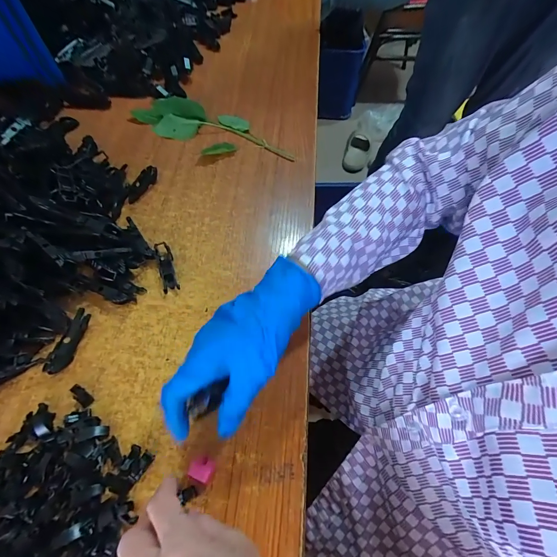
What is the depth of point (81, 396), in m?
0.32
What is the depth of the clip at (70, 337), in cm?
34.2
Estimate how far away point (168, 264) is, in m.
0.39
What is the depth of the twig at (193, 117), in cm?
53.0
